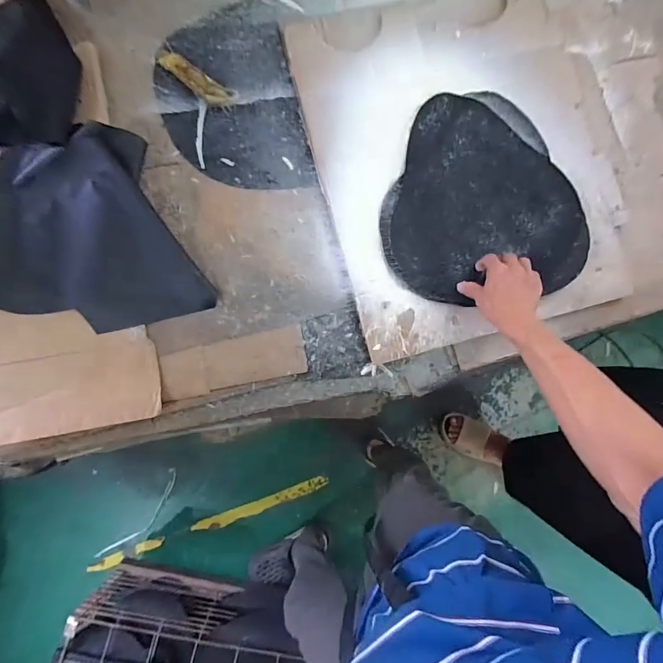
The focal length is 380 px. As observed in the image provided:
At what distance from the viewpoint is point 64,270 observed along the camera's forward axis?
0.577 meters

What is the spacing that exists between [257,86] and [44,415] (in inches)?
25.52

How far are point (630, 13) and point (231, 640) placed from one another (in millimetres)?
1707

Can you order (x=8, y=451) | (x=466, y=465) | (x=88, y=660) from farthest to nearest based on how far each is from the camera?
(x=466, y=465) → (x=88, y=660) → (x=8, y=451)

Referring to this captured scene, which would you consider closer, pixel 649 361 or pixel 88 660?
pixel 88 660

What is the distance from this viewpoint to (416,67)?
708mm

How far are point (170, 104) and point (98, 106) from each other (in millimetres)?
110

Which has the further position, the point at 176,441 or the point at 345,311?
the point at 176,441

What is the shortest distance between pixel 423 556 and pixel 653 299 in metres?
0.616

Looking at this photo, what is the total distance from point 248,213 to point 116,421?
39.2 cm

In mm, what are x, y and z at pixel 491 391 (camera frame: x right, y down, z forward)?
(589, 221, 1403)

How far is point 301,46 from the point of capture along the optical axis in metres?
0.685

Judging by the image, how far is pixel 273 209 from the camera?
0.652 m

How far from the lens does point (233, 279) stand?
627mm

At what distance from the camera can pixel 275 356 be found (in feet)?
2.076

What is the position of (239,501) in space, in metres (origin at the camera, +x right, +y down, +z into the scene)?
(-0.316, 0.581, 1.301)

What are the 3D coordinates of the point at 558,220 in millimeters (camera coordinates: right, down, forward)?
(398, -195, 667)

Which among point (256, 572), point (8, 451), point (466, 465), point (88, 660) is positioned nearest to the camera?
point (8, 451)

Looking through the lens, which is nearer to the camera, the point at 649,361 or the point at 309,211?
the point at 309,211

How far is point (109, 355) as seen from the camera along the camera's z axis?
58.9 centimetres

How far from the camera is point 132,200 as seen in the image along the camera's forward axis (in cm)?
57.4

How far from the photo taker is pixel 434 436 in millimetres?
1367

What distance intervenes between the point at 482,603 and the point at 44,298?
27.28 inches
